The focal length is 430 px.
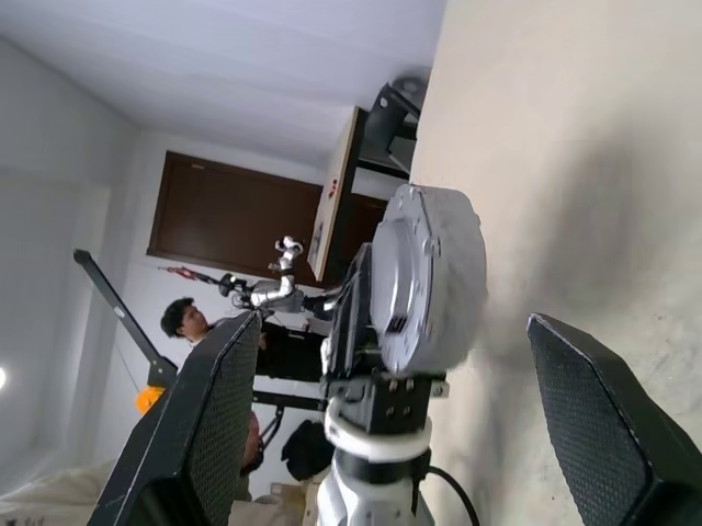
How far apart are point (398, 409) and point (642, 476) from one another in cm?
17.4

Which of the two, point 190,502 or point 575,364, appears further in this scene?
point 575,364

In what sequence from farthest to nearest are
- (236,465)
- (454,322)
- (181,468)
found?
(454,322), (236,465), (181,468)

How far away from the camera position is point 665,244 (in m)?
0.180

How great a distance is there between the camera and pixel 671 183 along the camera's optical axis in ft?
0.598

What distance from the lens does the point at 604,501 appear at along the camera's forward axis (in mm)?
72

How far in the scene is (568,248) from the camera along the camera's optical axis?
243 mm

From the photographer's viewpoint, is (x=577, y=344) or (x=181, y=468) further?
(x=577, y=344)

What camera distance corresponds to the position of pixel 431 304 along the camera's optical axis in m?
0.143

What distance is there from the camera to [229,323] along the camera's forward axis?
9.8 cm

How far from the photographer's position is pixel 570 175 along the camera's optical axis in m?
0.253

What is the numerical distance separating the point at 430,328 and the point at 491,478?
0.619 ft

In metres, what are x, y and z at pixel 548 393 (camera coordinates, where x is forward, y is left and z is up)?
(0.097, -0.046, -0.030)

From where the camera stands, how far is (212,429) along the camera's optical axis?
0.235 feet

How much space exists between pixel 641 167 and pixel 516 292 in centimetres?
11.1

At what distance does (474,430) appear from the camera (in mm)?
312

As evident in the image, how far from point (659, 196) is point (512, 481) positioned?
0.579ft

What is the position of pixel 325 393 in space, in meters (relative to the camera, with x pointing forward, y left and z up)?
(0.250, 0.012, -0.076)

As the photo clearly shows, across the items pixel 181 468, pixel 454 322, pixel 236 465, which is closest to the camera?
pixel 181 468

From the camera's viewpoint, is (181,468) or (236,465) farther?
(236,465)

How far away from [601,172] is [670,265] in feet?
0.231

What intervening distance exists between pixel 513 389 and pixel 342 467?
11.7 cm

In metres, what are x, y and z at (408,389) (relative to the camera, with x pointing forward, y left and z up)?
(0.228, -0.033, -0.067)
